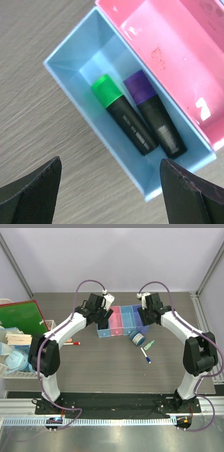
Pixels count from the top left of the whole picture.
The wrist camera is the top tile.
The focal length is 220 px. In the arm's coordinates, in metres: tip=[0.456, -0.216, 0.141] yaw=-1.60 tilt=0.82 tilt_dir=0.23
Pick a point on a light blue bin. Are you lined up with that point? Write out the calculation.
Light blue bin: pixel (72, 83)
Going straight down, the gripper lands at: (138, 141)
Error right in the image ~ -0.066 m
Error up in the image ~ 0.065 m
Image right, in the arm's axes = (cos(yaw), sin(yaw)) = (cos(-1.60), sin(-1.60)) = (-0.029, -1.000)
Image up, in the arm's axes = (-sin(yaw), cos(yaw)) = (1.000, -0.029)
Move = error right * image right + error up * image up = -0.066 * (-0.029, -1.000) + 0.065 * (1.000, -0.029) = (0.067, 0.064) m
Goal = tip + move = (0.456, -0.216) + (0.067, 0.064) = (0.523, -0.152) m
Distance to move = sqrt(0.067**2 + 0.064**2) = 0.093 m
Lined up (within 0.02 m)? 0.093 >= 0.02, so no
